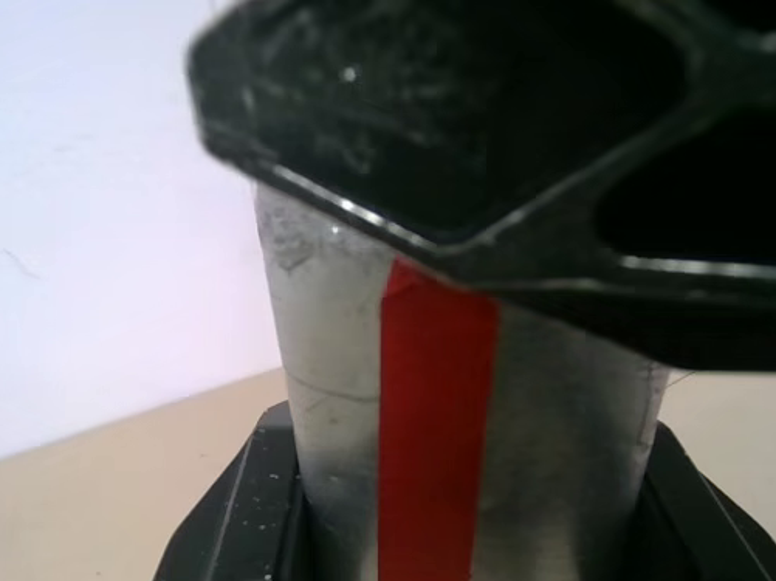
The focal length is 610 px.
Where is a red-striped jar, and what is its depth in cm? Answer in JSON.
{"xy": [434, 513], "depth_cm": 6.2}
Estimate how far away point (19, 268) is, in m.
0.531
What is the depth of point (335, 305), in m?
0.056
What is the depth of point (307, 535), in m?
0.071
